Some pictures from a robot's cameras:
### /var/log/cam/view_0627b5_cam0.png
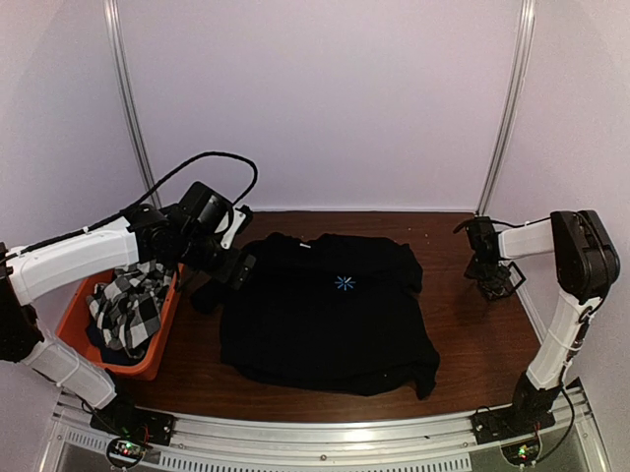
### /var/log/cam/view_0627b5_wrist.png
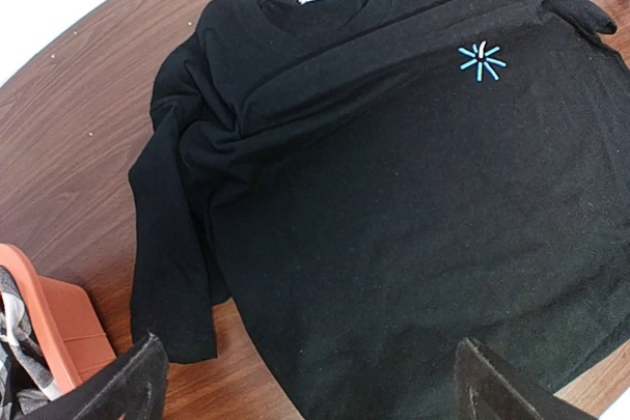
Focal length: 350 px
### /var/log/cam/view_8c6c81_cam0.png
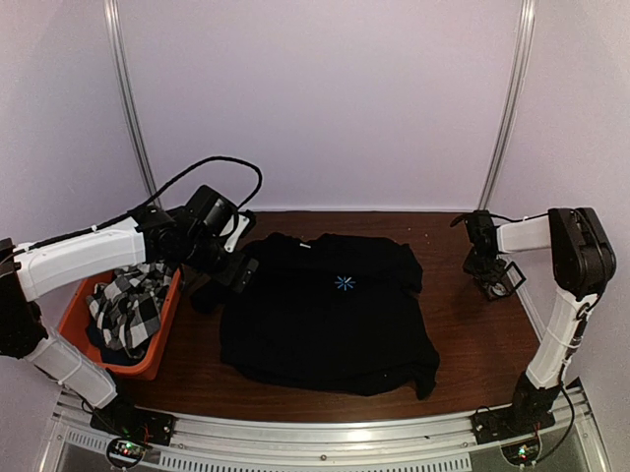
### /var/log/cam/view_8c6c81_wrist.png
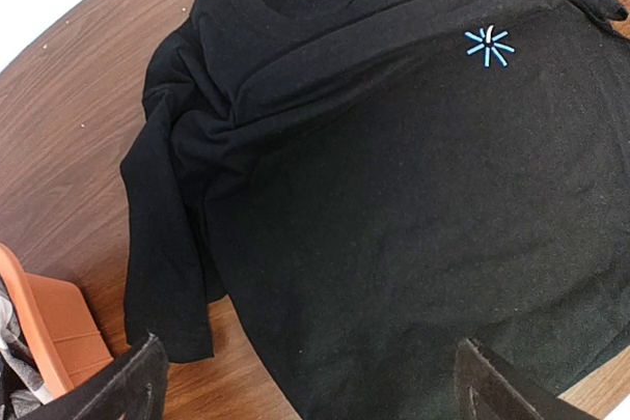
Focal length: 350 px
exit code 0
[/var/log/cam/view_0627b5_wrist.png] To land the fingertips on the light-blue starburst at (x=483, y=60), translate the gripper 16.5 centimetres right, 7.2 centimetres up and 25.2 centimetres forward.
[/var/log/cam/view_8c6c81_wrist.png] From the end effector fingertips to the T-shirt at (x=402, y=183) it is 18.6 centimetres.
